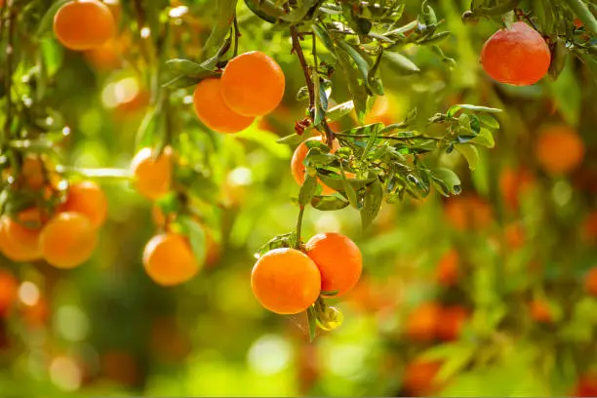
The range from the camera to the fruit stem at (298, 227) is 1.196 m.
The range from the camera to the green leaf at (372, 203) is 1.170 m.
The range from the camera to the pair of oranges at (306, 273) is 1.169 m.
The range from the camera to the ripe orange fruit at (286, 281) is 1.155 m.
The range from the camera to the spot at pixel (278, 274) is 1.167 m.
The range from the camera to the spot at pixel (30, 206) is 1.580 m.
